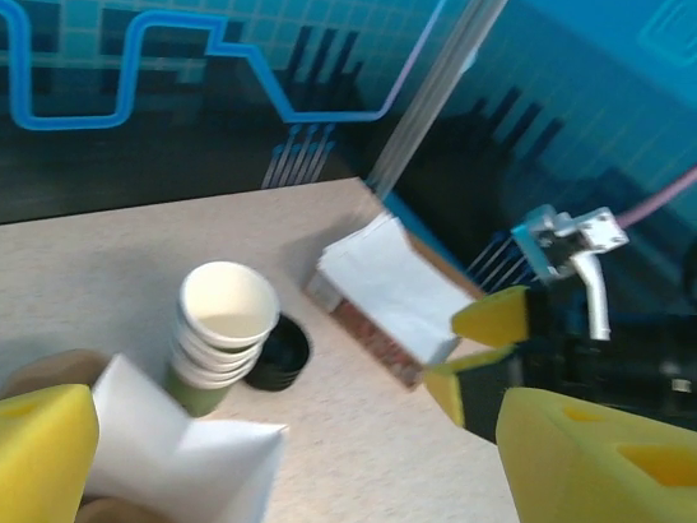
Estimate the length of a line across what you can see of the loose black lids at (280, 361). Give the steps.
True size: about 8.7 cm
Opposite edges: (264, 390), (300, 328)
Size in pixels = sqrt((300 - 264)^2 + (390 - 328)^2) = 72 px
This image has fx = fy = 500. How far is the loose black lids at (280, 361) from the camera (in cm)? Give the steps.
Depth = focal length * true size / size in pixels = 500 * 8.7 / 72 = 60.4 cm
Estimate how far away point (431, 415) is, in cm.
64.9
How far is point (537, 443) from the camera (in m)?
0.079
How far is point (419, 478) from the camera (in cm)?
57.8
